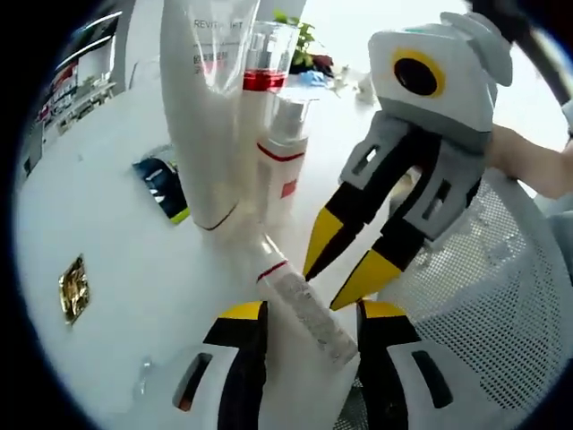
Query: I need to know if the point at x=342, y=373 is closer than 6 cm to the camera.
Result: No.
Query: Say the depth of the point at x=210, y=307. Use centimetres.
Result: 12.0 cm.
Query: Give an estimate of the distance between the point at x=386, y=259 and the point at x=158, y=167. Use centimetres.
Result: 26.4 cm.
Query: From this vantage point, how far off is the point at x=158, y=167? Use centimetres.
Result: 18.4 cm.
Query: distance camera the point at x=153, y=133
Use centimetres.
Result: 23.1 cm.
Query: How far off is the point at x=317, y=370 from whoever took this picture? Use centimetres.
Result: 10.9 cm.
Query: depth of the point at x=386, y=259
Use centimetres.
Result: 9.1 cm.
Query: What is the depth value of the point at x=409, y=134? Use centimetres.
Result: 9.9 cm.
